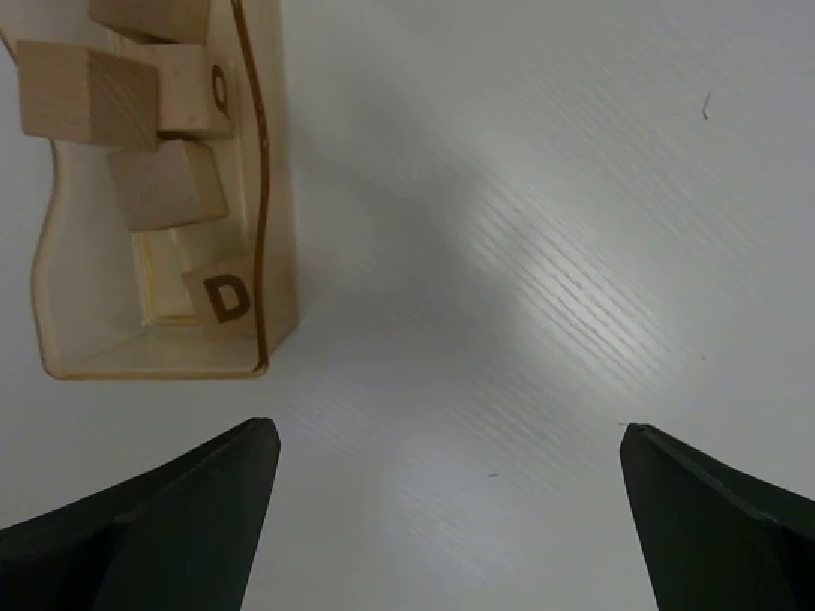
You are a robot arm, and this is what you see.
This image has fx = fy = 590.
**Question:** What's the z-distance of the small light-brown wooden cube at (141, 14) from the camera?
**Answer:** ~20.9 cm

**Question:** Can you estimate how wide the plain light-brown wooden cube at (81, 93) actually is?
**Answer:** ~2.8 cm

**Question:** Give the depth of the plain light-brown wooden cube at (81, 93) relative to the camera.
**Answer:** ~18.6 cm

